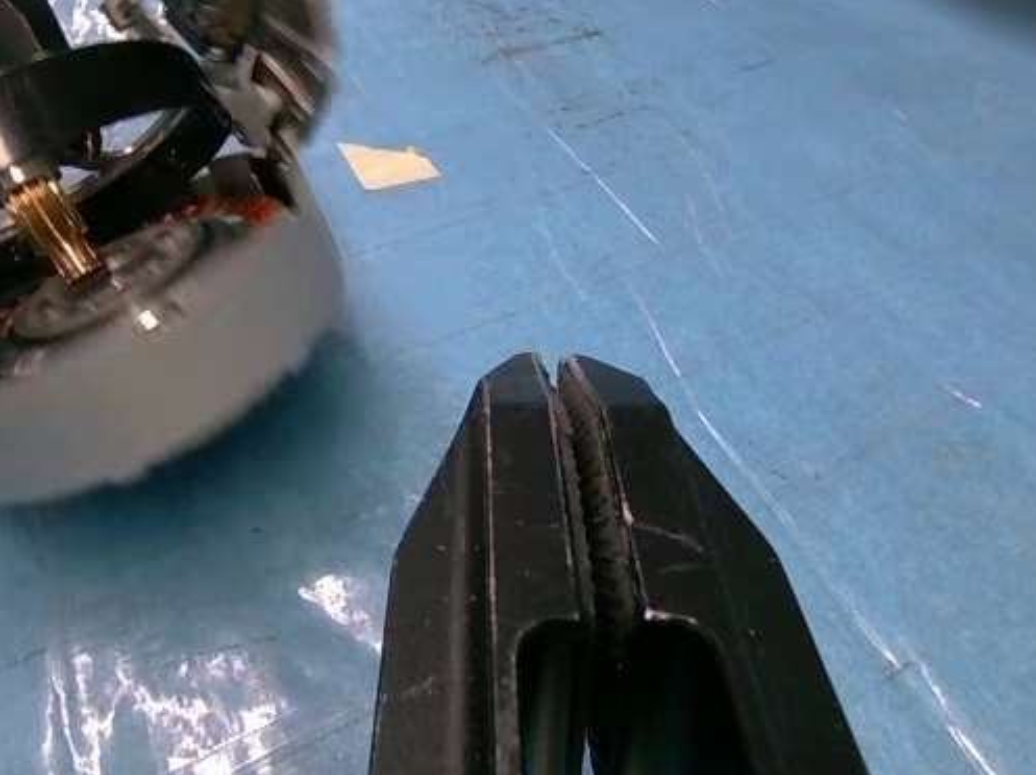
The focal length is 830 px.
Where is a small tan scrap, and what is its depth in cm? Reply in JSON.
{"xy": [388, 165], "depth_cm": 27.0}
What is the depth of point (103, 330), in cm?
14.2
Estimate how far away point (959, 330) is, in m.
0.23
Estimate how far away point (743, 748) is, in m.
0.05
